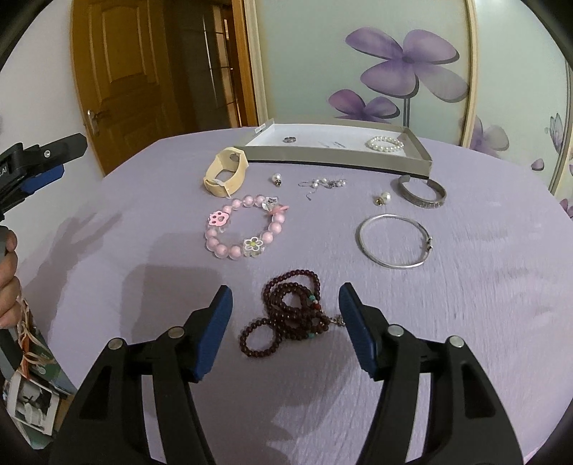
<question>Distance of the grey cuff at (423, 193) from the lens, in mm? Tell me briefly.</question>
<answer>It's roughly 234 millimetres from the lens.</answer>
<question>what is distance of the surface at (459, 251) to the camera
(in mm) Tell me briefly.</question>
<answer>It's roughly 162 millimetres from the lens.</answer>
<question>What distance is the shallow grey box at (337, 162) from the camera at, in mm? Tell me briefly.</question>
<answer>It's roughly 288 millimetres from the lens.</answer>
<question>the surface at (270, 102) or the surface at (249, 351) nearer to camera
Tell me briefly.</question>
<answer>That would be the surface at (249, 351).</answer>
